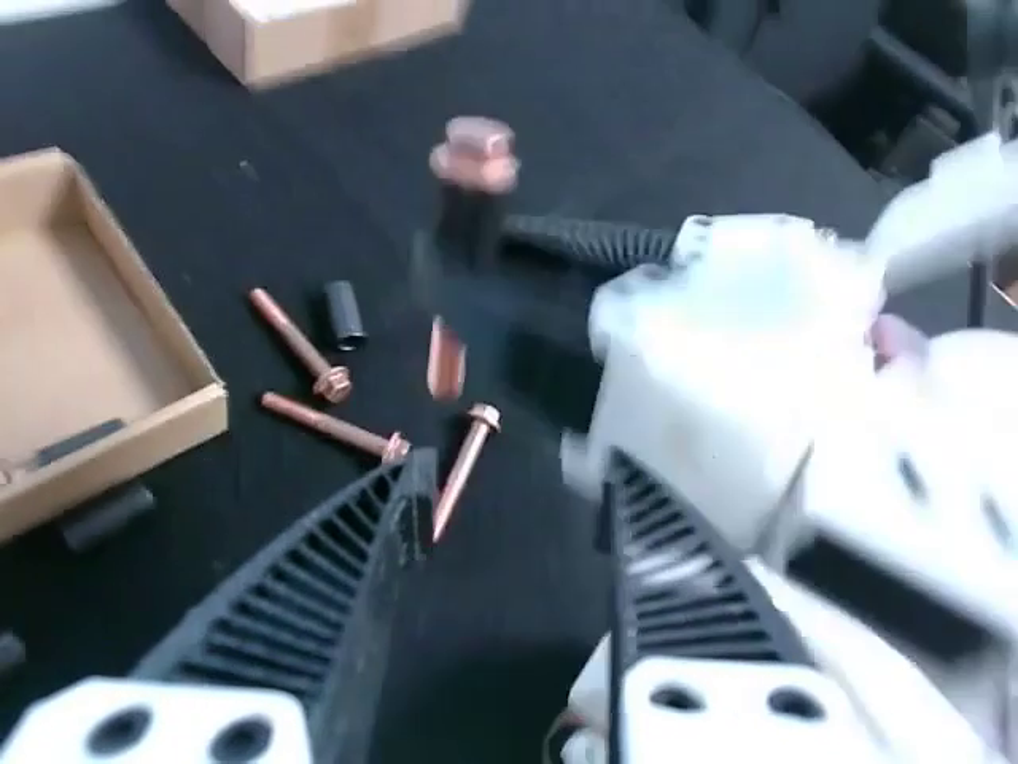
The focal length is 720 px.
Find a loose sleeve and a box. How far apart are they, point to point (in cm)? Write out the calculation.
Loose sleeve: at (345, 312), depth ≈ 40.7 cm
Box: at (161, 417), depth ≈ 32.4 cm
Gap across the image ≈ 8.5 cm
Depth gap = 40.7 − 32.4 = 8.3 cm
Total distance = √(gap across the image² + depth gap²) = √(8.5² + 8.3²) = 11.9 cm
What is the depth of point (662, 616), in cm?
9.1
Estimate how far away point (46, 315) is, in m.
0.36
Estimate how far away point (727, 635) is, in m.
0.09
